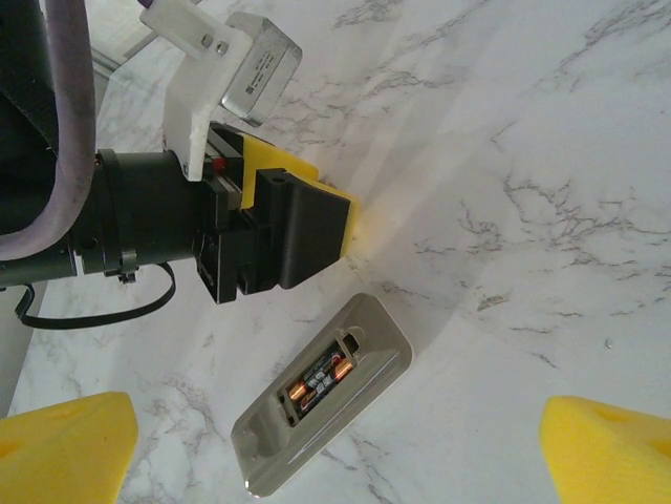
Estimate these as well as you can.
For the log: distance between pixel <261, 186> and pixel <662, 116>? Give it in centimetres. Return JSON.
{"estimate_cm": 17.6}
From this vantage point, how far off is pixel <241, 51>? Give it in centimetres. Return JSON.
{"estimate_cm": 17.4}
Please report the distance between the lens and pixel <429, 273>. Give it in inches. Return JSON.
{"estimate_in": 8.6}
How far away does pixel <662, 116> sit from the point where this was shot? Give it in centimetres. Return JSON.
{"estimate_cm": 17.0}
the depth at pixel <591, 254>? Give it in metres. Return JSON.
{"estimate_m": 0.172}
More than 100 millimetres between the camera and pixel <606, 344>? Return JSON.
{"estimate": true}
